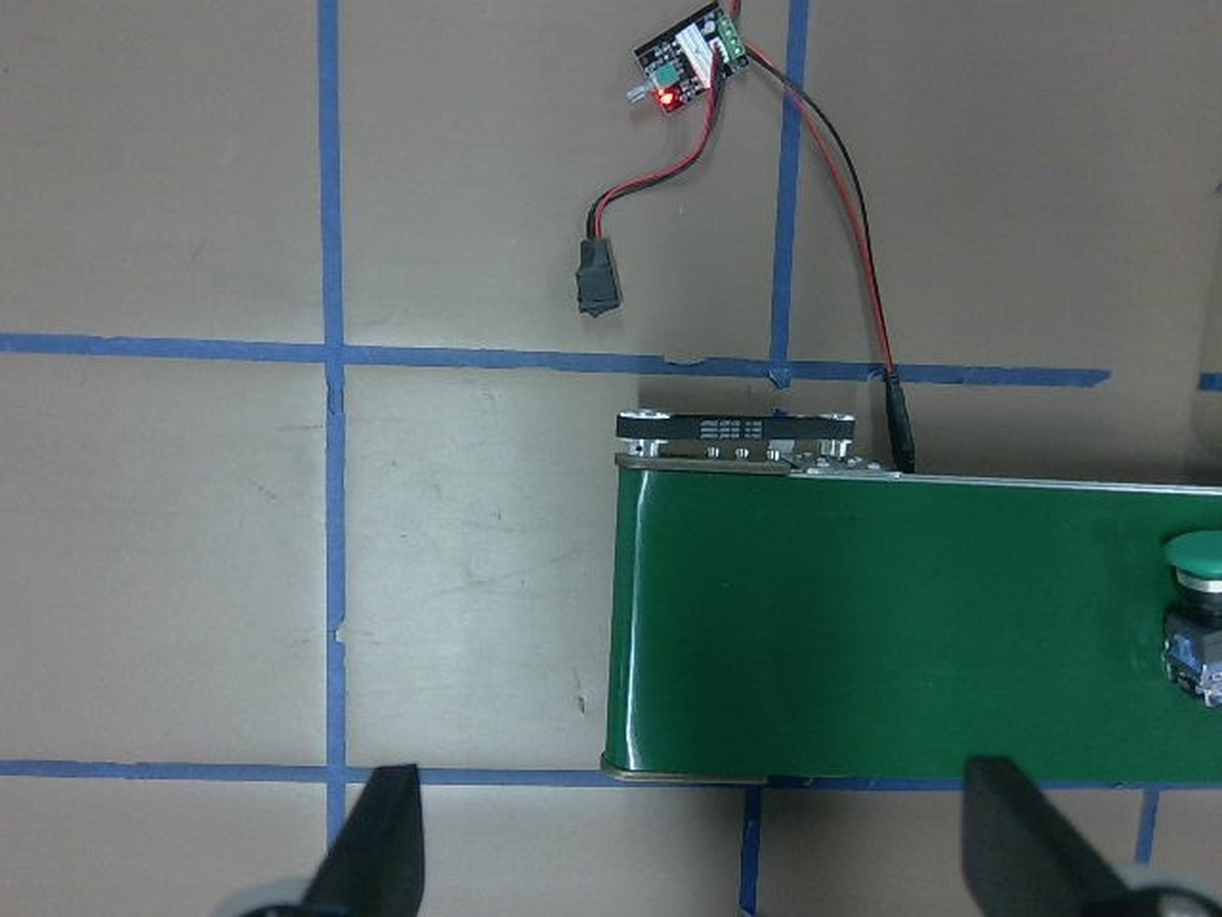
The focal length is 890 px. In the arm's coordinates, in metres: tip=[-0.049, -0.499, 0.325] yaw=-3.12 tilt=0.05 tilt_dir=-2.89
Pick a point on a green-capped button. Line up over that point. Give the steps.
Green-capped button: at (1194, 553)
Spot straight below the gripper: (619, 527)
Offset right in the image ≈ 0.272 m
Offset up in the image ≈ -0.017 m
Image right, in the arm's axes = (cos(yaw), sin(yaw)) = (cos(-3.12), sin(-3.12)) = (-1.000, -0.022)
Image up, in the arm's axes = (-sin(yaw), cos(yaw)) = (0.022, -1.000)
Move = offset right * image right + offset up * image up = 0.272 * (-1.000, -0.022) + (-0.017) * (0.022, -1.000) = (-0.272, 0.011) m
New position = tip + move = (-0.049, -0.499) + (-0.272, 0.011) = (-0.321, -0.488) m
Distance to move = sqrt((-0.272)^2 + 0.011^2) = 0.272 m
Lined up to begin with (within 0.02 m)? 0.272 >= 0.02, so no
